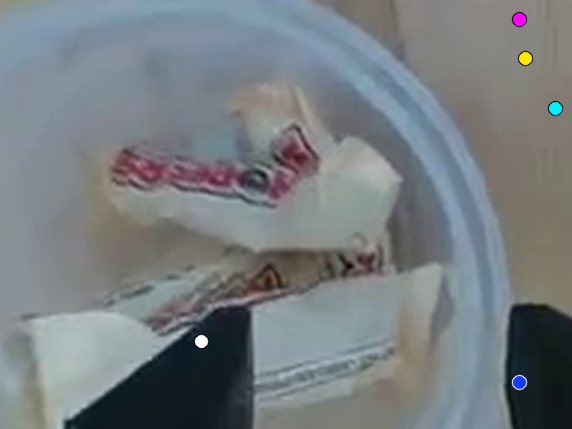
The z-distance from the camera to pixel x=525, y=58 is 237 millimeters.
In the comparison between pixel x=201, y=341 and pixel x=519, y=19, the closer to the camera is pixel x=201, y=341.
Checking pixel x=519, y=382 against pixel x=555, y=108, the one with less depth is pixel x=519, y=382.
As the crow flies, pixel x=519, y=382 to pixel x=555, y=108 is 145 millimeters.
